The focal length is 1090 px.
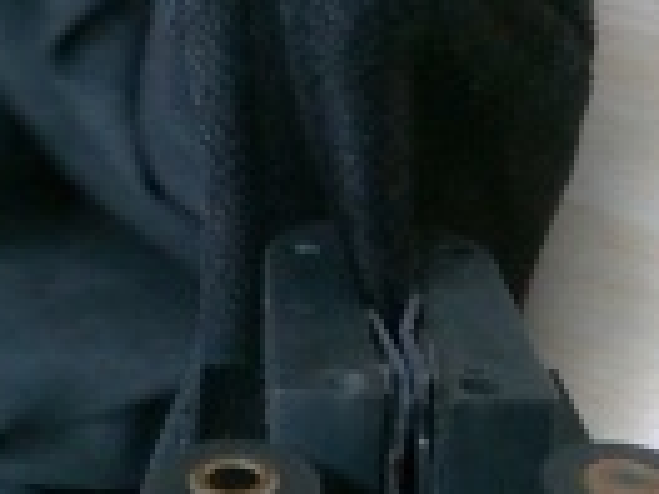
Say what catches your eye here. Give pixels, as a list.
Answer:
- black fabric [391, 92]

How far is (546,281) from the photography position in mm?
188

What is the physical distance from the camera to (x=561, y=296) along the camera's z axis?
18.8 centimetres

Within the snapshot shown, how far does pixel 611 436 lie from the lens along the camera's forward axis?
0.186m

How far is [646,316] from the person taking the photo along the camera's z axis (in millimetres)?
180

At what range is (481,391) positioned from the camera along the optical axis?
0.080 meters
